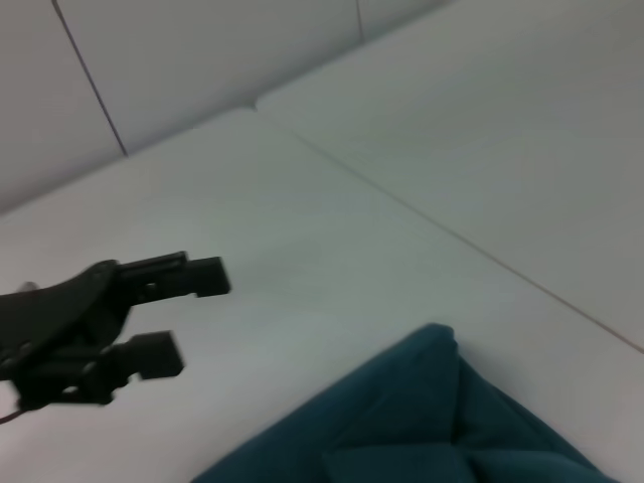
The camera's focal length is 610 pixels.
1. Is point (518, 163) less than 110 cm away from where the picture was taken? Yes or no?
yes
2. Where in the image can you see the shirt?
(433, 424)
